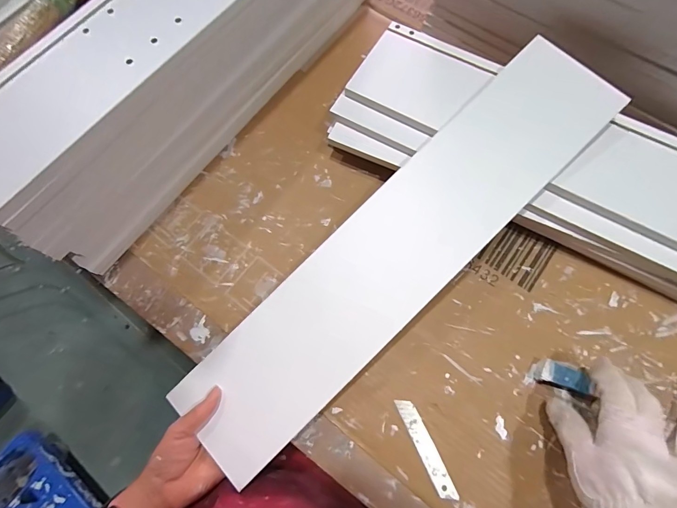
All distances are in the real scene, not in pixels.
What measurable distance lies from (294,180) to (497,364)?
322mm

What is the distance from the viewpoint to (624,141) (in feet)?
1.271

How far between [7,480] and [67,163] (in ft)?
3.931

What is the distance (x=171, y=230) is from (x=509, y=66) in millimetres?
440

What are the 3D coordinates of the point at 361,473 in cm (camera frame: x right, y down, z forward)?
(2.3, 22.1, 35.0)

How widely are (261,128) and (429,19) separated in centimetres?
28.0

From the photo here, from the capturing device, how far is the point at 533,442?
35.4 cm

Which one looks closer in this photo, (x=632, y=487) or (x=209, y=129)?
(x=632, y=487)

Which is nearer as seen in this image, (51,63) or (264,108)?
(51,63)

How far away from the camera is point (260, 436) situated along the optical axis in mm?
345

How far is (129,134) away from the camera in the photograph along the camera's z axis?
1.125ft

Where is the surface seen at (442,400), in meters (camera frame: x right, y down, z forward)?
(0.108, 0.154, 0.368)

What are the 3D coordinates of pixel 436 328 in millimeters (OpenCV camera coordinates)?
(108, 83, 391)

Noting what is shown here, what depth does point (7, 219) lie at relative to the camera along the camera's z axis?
294 mm

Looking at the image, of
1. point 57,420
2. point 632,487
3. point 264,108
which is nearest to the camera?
point 632,487

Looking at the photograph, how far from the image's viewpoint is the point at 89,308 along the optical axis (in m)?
1.196

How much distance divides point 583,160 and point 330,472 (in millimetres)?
424

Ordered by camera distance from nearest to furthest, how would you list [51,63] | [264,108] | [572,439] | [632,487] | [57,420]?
1. [632,487]
2. [572,439]
3. [51,63]
4. [264,108]
5. [57,420]

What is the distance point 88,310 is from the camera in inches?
47.08

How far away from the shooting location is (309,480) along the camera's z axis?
391 mm

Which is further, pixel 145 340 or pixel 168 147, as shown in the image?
pixel 145 340

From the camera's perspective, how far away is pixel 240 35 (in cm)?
38.5

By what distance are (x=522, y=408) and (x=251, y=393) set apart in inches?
11.03
